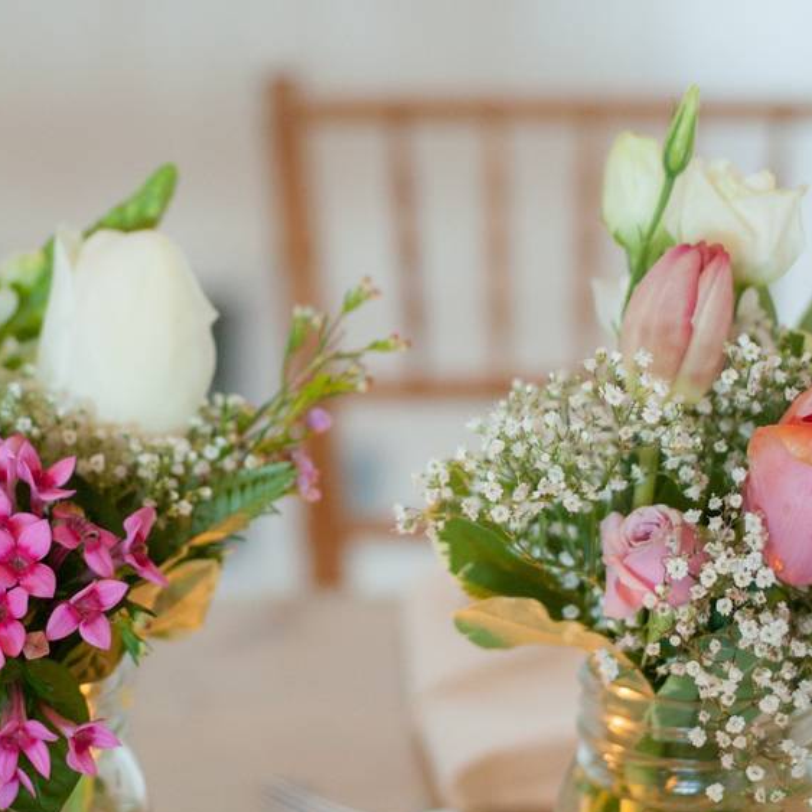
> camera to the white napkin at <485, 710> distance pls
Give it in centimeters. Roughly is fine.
93
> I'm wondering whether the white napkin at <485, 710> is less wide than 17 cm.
Yes
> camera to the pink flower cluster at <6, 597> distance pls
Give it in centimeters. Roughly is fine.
67
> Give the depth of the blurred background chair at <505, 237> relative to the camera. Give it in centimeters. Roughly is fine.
154
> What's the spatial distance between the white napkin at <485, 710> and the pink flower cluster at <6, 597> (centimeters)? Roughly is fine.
31
